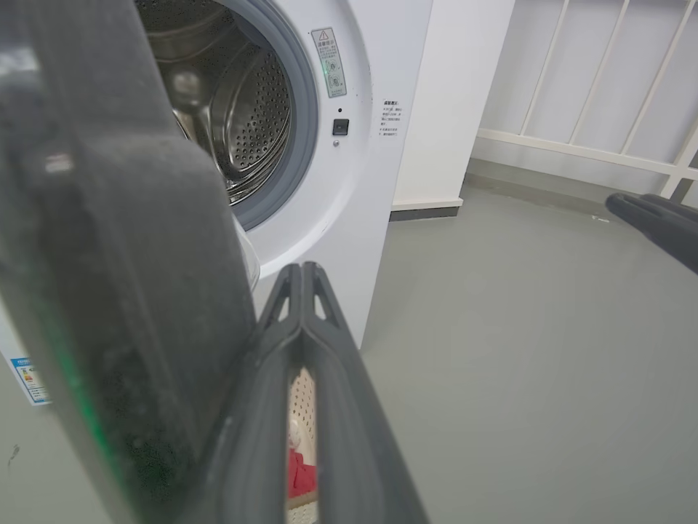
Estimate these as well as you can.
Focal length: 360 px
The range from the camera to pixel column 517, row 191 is 1.73 m.
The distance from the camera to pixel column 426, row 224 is 1.35 m.
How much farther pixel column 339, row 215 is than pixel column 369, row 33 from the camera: 0.13 m.
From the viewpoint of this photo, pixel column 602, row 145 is 1.73 m away.
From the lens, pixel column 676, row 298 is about 1.12 m away.
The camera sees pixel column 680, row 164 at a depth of 1.62 m.
